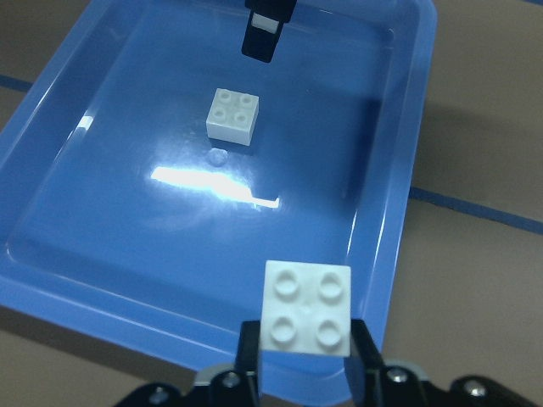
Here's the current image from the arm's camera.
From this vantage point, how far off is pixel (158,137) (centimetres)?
29.4cm
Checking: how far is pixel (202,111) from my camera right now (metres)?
0.305m
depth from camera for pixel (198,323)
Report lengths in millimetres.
242mm
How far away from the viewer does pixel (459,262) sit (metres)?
0.270m
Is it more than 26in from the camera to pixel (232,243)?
no
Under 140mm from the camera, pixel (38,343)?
no
